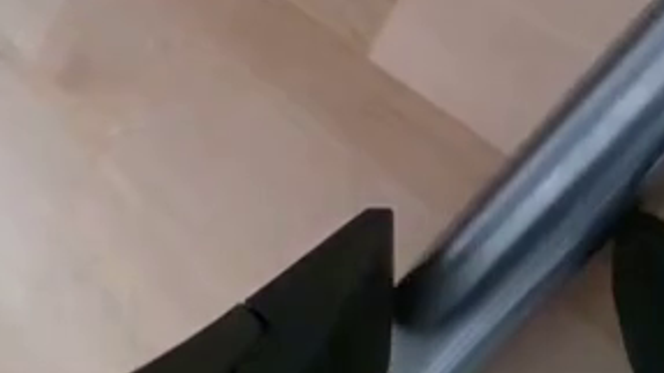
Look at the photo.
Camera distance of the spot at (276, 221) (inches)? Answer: 4.9
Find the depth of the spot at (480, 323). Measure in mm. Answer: 96
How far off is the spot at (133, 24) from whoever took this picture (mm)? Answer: 141
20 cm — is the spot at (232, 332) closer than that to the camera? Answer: Yep
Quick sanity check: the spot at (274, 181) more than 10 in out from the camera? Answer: Nope
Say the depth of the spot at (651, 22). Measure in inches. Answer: 3.3
